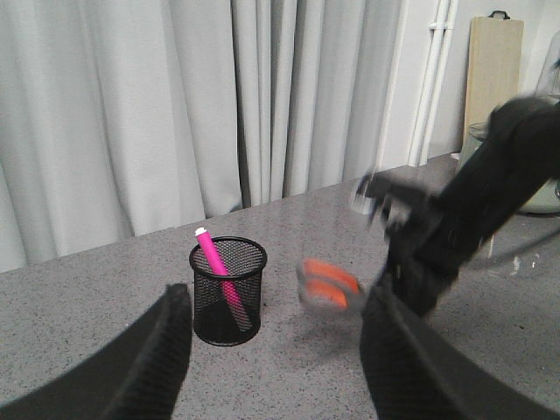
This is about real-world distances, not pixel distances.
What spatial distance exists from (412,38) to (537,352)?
2.342ft

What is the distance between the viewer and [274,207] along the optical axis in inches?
33.37

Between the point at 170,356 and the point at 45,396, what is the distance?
0.095 ft

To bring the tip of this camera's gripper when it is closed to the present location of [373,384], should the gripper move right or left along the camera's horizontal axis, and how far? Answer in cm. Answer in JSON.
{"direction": "right", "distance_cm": 2.2}

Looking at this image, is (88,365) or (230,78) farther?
(230,78)

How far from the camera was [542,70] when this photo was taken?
1284 mm

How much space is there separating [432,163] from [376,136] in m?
0.234

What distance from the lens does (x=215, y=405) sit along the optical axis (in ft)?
1.395

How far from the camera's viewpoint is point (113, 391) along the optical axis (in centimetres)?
6.6

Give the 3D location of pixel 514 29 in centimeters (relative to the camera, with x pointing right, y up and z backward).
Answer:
(62.4, 43.7, -116.4)

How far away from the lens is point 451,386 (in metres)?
0.070

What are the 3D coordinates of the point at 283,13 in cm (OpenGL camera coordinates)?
(0.6, 31.8, -76.9)

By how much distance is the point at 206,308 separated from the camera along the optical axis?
0.497 m

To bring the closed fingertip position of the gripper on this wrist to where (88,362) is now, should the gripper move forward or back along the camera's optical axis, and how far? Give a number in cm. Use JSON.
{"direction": "back", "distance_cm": 4.1}

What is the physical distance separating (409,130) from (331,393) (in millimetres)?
805

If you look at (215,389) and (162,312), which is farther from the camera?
(215,389)

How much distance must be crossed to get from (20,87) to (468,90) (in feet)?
3.372

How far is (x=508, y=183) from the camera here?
0.329m

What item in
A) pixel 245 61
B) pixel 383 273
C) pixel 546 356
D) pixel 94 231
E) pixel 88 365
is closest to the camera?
pixel 88 365

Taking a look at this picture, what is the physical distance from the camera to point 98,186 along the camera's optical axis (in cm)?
64.5

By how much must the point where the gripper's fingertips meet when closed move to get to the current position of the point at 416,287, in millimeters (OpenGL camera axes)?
(117, -48, -256)

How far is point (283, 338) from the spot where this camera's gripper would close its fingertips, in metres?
0.425

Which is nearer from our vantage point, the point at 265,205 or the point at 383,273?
the point at 383,273

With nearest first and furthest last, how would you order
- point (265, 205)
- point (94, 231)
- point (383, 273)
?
1. point (383, 273)
2. point (94, 231)
3. point (265, 205)

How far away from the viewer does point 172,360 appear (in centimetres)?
9.2

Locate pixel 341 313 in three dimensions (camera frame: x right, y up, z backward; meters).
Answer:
(0.059, -0.116, -0.415)

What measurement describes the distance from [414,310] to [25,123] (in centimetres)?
53.2
